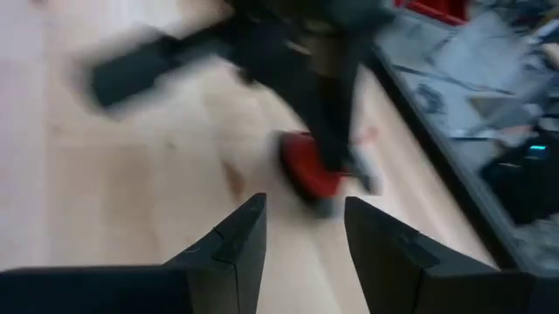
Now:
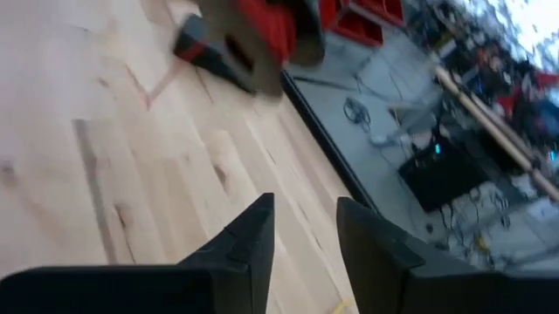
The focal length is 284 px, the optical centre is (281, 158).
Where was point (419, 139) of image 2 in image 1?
[510, 135]
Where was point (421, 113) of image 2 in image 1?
[515, 104]
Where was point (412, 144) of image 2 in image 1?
[499, 140]
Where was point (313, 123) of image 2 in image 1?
[402, 96]
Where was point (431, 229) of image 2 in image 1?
[521, 247]
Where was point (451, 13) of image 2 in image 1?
out of view
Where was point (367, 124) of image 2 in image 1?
[443, 114]
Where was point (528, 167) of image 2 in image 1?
out of view
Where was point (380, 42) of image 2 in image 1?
[463, 20]
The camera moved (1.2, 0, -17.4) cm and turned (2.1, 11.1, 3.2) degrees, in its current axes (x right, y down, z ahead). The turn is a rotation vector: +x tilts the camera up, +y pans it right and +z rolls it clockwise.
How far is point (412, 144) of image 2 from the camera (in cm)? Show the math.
In image 1: (499, 140)
Lens distortion: small
With the camera's turn undone = (499, 140) rotated by (-2.1, -11.1, -3.2) degrees = (421, 143)
Shift in x = 421 − 412 = 9 px, too small to triangulate
Depth by eye ≈ 297.4 cm
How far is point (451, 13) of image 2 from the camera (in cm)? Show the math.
In image 1: out of view, so can't triangulate
Depth by eye ≈ 372.8 cm
